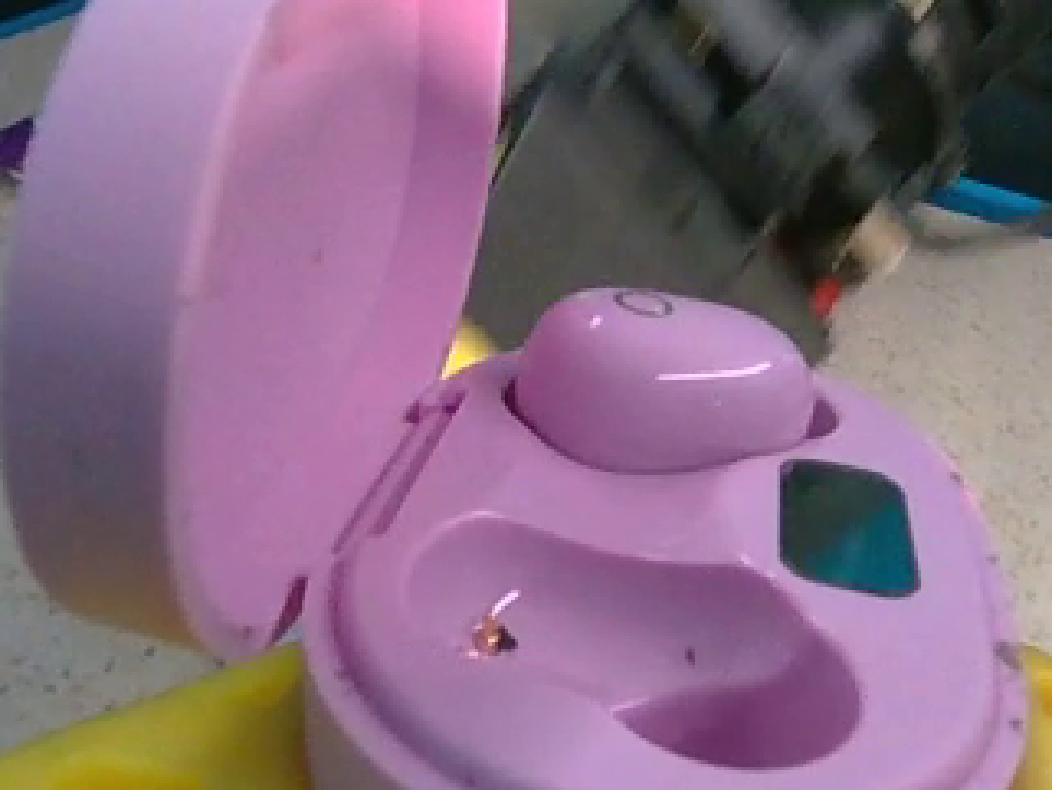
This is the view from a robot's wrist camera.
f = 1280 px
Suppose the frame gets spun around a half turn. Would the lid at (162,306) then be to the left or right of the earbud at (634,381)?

right

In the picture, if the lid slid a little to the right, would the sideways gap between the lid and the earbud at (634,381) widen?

no

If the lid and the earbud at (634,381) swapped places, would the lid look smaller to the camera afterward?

yes

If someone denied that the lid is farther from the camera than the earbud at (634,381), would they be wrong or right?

right

